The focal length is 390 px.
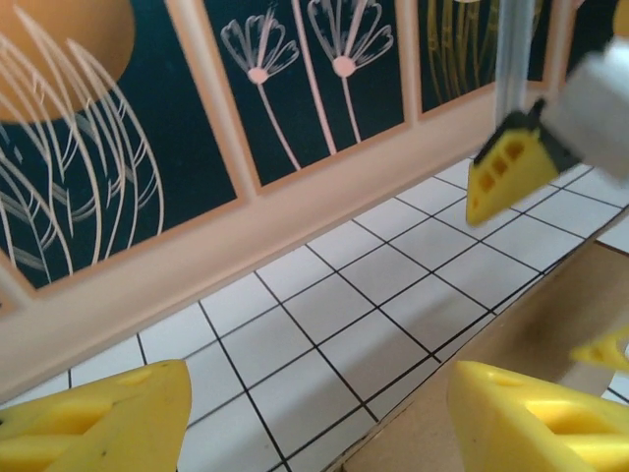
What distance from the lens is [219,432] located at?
0.43 metres

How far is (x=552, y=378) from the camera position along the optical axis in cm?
23.8

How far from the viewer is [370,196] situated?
752 mm

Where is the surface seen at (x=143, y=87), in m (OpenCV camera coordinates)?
(-0.214, -0.192, 0.491)

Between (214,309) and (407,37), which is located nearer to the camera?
(214,309)

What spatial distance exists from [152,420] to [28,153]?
51.1cm

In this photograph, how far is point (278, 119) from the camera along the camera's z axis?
60.2 cm

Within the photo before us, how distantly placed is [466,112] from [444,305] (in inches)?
19.01

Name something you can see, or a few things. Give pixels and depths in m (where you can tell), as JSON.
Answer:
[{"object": "back wall", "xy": [197, 128], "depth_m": 0.546}, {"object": "box", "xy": [511, 330]}]

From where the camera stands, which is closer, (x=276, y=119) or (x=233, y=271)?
(x=276, y=119)

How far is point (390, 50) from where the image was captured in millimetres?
651

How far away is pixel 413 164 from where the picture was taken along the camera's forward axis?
31.02 inches

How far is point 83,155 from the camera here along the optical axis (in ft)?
1.60

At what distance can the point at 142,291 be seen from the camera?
1.976ft

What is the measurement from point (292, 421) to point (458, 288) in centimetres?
27.5

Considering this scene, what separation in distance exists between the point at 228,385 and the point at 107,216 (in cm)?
28.3

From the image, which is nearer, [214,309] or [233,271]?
[214,309]

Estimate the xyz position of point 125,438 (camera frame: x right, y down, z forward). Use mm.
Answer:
(-31, 34, 65)
